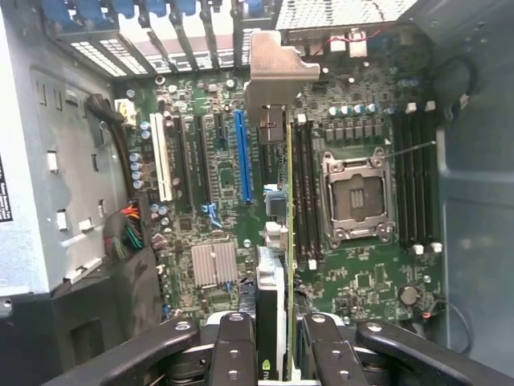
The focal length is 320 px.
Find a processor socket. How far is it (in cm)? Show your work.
Position in the image: (357, 196)
Edges: (353, 159), (361, 237)
Apparent size = √((361 − 353)² + (237 − 159)²) = 78 px
Actual size ≈ 8.3 cm
Depth = focal length × actual size / apparent size = 320 × 8.3 / 78 = 34.1 cm
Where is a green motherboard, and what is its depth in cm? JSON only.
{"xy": [350, 121], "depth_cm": 33.0}
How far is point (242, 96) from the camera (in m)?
0.322
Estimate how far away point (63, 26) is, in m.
0.205
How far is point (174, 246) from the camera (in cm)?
33.1
